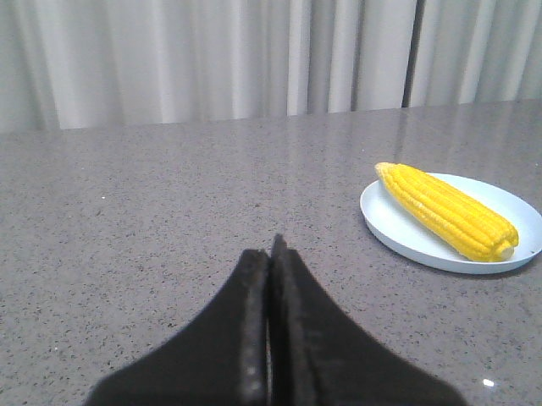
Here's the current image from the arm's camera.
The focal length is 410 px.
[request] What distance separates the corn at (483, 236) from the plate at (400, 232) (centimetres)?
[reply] 8.3 centimetres
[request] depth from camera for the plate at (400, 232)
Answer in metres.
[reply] 0.433 metres
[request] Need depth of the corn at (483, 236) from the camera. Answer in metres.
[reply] 0.369 metres
